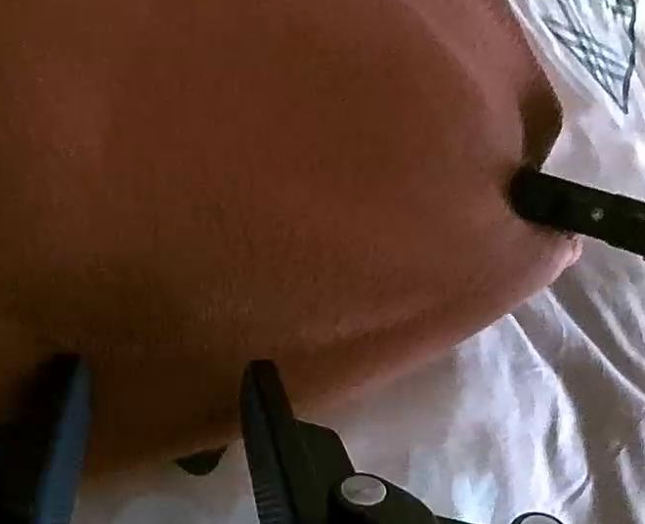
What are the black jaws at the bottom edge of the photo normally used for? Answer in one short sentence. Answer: They are used to grip and move things.
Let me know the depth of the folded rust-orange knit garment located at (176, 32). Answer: about 5.1 inches
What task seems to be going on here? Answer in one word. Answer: Folding
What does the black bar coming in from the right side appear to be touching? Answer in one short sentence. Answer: It appears to be touching the reddish-brown cloth.
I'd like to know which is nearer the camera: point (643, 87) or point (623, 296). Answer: point (623, 296)
